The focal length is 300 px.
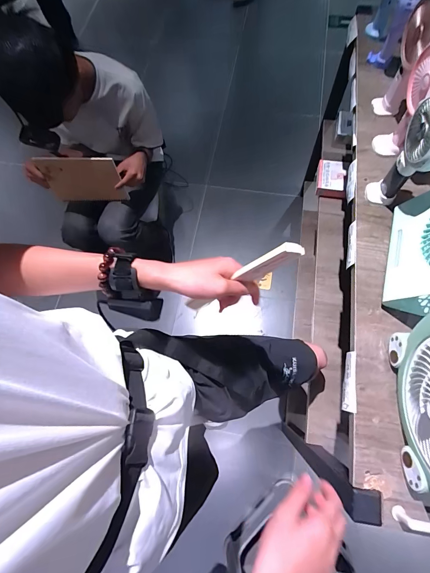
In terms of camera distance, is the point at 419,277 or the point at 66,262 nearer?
the point at 66,262

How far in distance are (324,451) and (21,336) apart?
2.521ft

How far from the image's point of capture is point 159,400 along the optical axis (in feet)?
1.259

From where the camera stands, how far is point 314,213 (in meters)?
1.367

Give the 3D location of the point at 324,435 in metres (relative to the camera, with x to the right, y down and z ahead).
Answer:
(0.284, 0.381, 0.767)

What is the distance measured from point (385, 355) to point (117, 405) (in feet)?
1.408

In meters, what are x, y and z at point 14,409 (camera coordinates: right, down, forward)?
(-0.133, 0.082, 0.211)

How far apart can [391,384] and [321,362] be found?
20.9cm

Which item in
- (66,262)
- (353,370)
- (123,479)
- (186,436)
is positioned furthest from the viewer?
(353,370)

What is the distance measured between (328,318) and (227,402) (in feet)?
1.572

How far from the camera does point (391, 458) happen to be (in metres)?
0.446

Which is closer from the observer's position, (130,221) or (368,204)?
(368,204)

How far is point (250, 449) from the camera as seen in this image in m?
1.226

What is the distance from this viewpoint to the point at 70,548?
24.0 centimetres

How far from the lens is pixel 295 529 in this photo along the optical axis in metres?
0.331

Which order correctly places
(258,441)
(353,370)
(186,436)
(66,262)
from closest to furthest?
(66,262), (186,436), (353,370), (258,441)

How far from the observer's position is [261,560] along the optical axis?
31.4 cm

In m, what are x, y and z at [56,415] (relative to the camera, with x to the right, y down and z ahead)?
(-0.121, 0.098, 0.241)

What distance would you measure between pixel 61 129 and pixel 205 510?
1.514 metres

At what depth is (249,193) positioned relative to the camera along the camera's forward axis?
159.3cm

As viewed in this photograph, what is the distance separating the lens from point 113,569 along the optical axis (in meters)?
0.314

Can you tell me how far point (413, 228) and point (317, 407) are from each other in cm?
52.0

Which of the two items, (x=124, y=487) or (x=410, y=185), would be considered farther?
(x=410, y=185)
